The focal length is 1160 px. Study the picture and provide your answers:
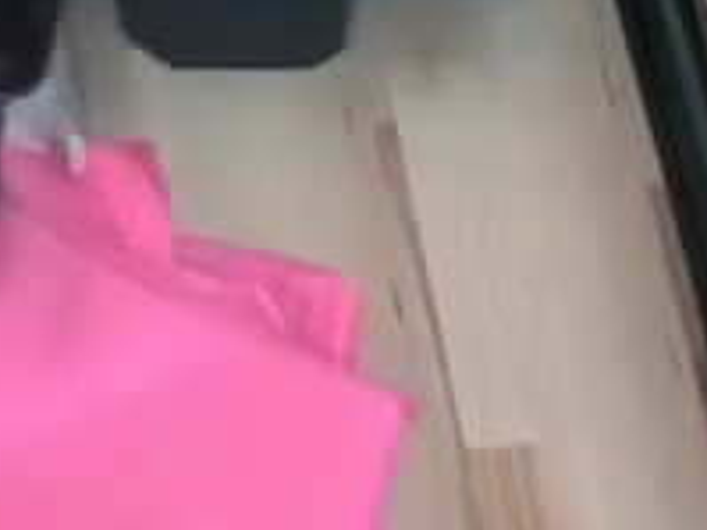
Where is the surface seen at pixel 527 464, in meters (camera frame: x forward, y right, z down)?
(0.381, 0.052, 0.063)

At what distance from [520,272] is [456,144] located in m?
0.048

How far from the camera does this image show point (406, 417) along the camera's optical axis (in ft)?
1.175

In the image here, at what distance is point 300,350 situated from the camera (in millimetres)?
344

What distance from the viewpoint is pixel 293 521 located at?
328 millimetres

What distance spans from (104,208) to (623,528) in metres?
0.193

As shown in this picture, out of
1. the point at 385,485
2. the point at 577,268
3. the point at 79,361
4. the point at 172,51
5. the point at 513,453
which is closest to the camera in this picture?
the point at 172,51

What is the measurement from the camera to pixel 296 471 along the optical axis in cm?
33.2

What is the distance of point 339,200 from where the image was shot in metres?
0.390

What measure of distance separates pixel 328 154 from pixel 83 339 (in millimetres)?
119

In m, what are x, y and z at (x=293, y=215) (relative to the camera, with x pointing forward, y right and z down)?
(0.381, -0.021, -0.016)

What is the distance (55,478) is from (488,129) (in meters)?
0.198

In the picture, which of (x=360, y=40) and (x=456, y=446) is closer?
(x=456, y=446)

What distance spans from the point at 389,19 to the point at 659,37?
9.4cm

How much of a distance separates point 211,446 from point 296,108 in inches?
4.98

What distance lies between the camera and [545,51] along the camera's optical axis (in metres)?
0.443

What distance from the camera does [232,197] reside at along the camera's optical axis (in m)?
0.375

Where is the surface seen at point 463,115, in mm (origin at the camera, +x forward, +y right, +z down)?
(420, 34, -50)

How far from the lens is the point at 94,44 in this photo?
0.376m

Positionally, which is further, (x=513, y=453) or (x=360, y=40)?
(x=360, y=40)

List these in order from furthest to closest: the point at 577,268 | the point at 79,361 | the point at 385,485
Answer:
1. the point at 577,268
2. the point at 385,485
3. the point at 79,361

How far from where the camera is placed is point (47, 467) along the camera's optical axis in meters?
0.304

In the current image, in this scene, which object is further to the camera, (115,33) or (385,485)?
(115,33)
